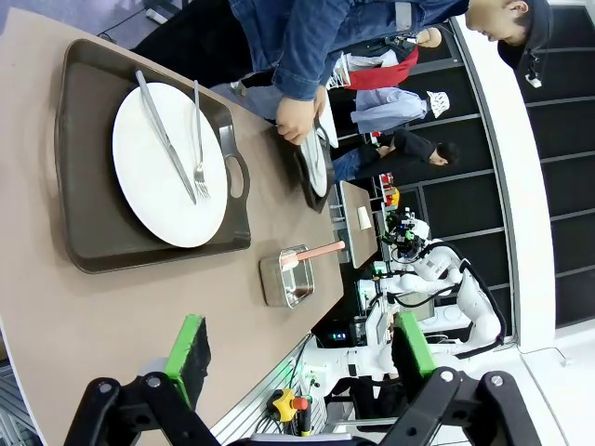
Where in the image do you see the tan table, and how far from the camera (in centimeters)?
(56, 308), 28.0 centimeters

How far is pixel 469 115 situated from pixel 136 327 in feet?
13.346

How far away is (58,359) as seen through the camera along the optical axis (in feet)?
0.873

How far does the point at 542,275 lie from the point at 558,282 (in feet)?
0.862

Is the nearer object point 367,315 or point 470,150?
point 367,315

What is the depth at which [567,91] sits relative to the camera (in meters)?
2.782

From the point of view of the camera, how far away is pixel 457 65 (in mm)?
3444

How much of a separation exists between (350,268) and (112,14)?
6.692 feet

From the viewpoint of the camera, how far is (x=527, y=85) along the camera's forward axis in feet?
9.798

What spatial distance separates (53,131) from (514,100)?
13.406ft

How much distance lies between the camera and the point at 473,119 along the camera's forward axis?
3455 millimetres

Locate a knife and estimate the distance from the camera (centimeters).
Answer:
[164,135], 46.1 centimeters

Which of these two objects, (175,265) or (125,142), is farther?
(175,265)

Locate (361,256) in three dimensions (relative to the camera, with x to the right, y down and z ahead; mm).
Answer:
(448, 201, 2322)

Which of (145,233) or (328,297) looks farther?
(328,297)

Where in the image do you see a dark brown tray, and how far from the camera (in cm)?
[88,224], 33.9 cm

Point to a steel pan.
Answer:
(289,287)

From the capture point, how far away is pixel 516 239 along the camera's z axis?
3147mm

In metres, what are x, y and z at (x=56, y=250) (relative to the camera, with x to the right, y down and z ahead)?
(-0.255, 0.024, 0.294)

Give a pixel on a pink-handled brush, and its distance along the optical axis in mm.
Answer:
[316,252], 769 mm

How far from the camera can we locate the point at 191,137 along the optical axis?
0.533m

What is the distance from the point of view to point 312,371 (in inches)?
44.48

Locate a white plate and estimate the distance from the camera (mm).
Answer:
(163, 177), 457 mm
